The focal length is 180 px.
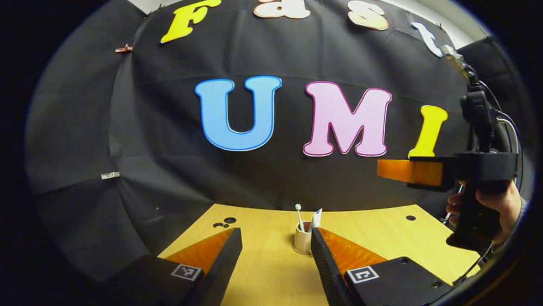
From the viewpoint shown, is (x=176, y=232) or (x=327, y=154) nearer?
(x=327, y=154)

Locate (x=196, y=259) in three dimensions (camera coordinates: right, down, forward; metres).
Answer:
(-0.053, 0.084, 0.089)

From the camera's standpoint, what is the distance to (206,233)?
56.7 cm

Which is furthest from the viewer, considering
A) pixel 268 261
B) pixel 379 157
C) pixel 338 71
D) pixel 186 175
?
pixel 186 175

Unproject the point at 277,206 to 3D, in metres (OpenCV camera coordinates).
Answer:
(0.025, 0.289, 0.774)

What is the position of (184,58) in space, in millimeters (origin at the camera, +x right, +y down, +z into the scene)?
(-383, -463, 572)

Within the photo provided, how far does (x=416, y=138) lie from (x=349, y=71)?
0.452m

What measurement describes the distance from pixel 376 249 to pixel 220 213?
680 millimetres

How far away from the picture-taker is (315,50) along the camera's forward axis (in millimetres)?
537

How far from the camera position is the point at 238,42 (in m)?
0.550

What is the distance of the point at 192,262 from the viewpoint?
0.084 metres

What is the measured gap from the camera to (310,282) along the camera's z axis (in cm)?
34.0

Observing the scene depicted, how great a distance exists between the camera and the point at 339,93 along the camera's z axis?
56.5 cm

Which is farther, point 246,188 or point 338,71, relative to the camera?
point 246,188

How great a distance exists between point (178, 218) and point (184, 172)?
29.5cm

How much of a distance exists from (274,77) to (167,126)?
0.494 meters

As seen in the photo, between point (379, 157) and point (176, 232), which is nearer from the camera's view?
point (379, 157)

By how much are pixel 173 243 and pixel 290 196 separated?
53.6cm

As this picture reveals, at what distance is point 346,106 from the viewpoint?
0.575 metres

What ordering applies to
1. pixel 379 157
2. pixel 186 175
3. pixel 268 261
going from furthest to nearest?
pixel 186 175 → pixel 379 157 → pixel 268 261

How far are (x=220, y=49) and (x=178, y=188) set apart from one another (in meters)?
0.719

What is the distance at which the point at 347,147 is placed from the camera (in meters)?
0.620

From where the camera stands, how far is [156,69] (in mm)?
583
